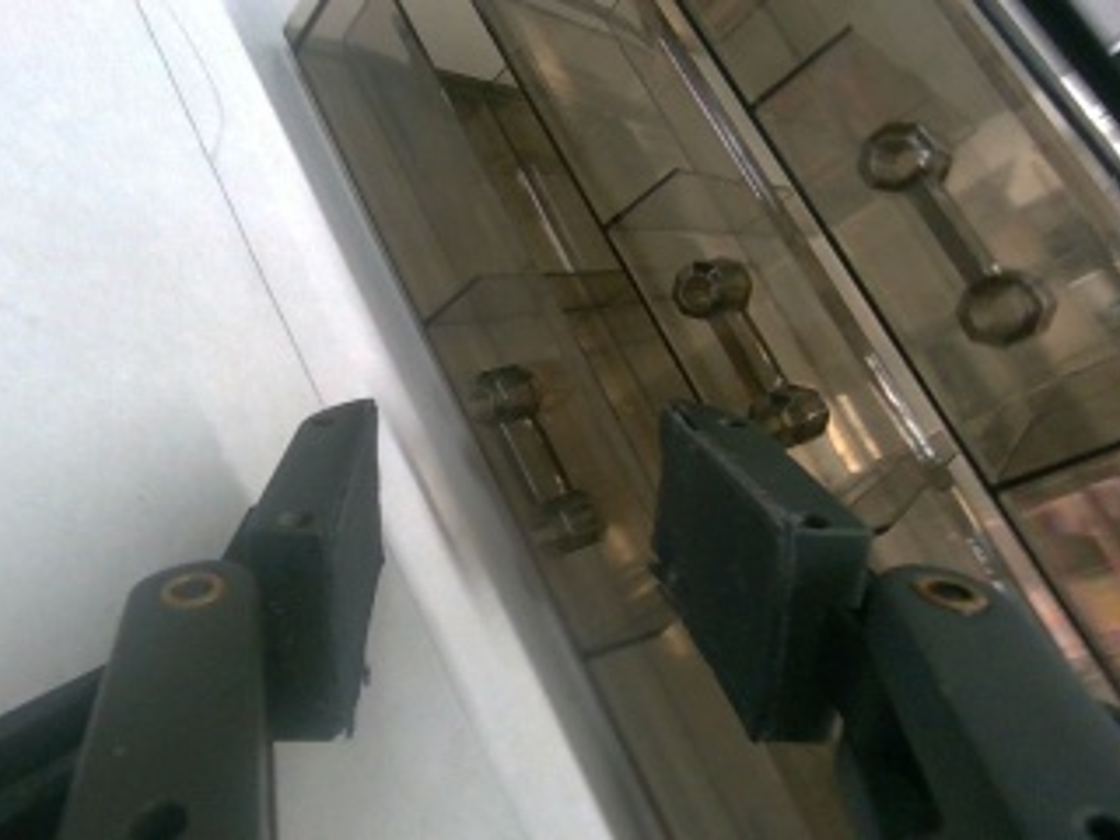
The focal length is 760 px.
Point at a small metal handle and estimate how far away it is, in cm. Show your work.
Location: (1009, 306)
Edges: (878, 135), (1027, 339)
Apparent size = √((1027 − 878)² + (339 − 135)²) = 253 px
Physical size ≈ 3.5 cm
Distance = focal length × physical size ÷ apparent size = 760 × 3.5 ÷ 253 = 10.5 cm
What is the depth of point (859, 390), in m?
0.123
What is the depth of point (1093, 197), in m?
0.099
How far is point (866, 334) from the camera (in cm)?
12.0
